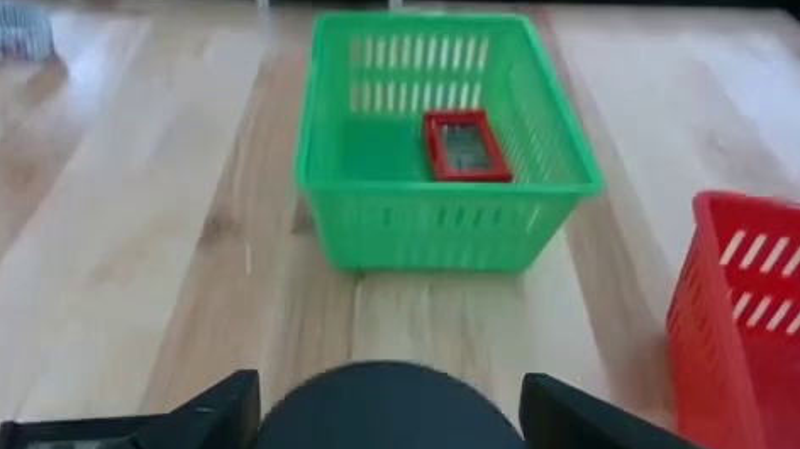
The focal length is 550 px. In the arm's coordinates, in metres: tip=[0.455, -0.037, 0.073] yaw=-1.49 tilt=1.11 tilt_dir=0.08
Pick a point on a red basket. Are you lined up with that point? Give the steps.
Red basket: at (773, 326)
Going straight down, the gripper lands at: (392, 394)
Offset right in the image ≈ 0.159 m
Offset up in the image ≈ 0.077 m
Image right, in the arm's axes = (cos(yaw), sin(yaw)) = (cos(-1.49), sin(-1.49)) = (0.081, -0.997)
Image up, in the arm's axes = (-sin(yaw), cos(yaw)) = (0.997, 0.081)
Move = offset right × image right + offset up × image up = 0.159 × (0.081, -0.997) + 0.077 × (0.997, 0.081) = (0.090, -0.152) m
Goal = tip + move = (0.455, -0.037) + (0.090, -0.152) = (0.545, -0.189) m
Distance to move = √(0.090² + (-0.152)²) = 0.177 m
Lined up (within 0.02 m)? 0.177 ≥ 0.02, so no
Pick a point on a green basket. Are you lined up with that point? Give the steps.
Green basket: at (400, 66)
Going straight down, the gripper lands at: (392, 394)
Offset right in the image ≈ 0.024 m
Offset up in the image ≈ 0.250 m
Image right, in the arm's axes = (cos(yaw), sin(yaw)) = (cos(-1.49), sin(-1.49)) = (0.081, -0.997)
Image up, in the arm's axes = (-sin(yaw), cos(yaw)) = (0.997, 0.081)
Move = offset right × image right + offset up × image up = 0.024 × (0.081, -0.997) + 0.250 × (0.997, 0.081) = (0.251, -0.004) m
Goal = tip + move = (0.455, -0.037) + (0.251, -0.004) = (0.706, -0.041) m
Distance to move = √(0.251² + (-0.004)²) = 0.251 m
Lined up (within 0.02 m)? 0.251 ≥ 0.02, so no
